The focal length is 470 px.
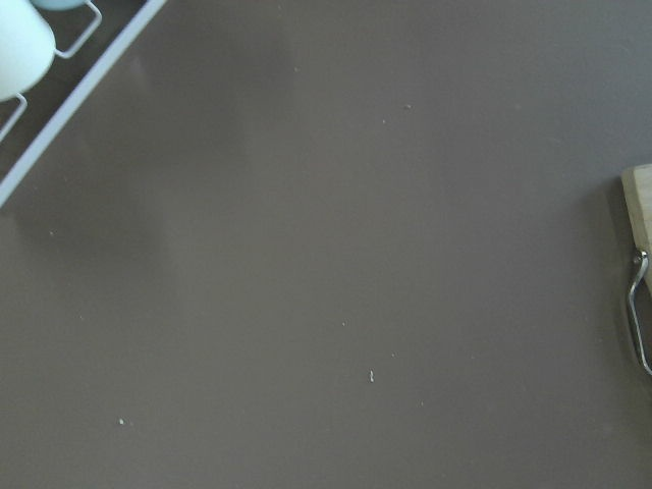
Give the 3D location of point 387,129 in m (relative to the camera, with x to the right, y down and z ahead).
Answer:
(0.046, -0.089, 0.359)

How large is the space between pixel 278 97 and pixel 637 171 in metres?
0.27

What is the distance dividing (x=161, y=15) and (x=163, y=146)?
10.2 cm

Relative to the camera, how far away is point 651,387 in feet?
1.15

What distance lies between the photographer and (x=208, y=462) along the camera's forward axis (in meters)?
0.35

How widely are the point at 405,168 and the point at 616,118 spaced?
16.6cm

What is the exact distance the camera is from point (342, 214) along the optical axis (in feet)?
1.17

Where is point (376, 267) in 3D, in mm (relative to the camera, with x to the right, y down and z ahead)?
(37, 15, 354)

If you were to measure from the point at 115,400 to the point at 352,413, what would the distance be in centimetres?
17.5

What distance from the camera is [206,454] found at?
347 millimetres

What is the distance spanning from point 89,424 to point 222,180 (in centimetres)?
20.5

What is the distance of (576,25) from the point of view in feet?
1.19

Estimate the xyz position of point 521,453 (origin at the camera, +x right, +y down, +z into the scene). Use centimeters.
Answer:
(14.3, 15.2, 34.8)

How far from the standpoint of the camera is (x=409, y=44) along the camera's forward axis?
36.3cm

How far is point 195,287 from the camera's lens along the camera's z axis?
35.3cm

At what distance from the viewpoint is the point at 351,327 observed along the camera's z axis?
1.155ft

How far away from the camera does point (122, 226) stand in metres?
0.35

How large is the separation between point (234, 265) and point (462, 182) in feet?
0.60
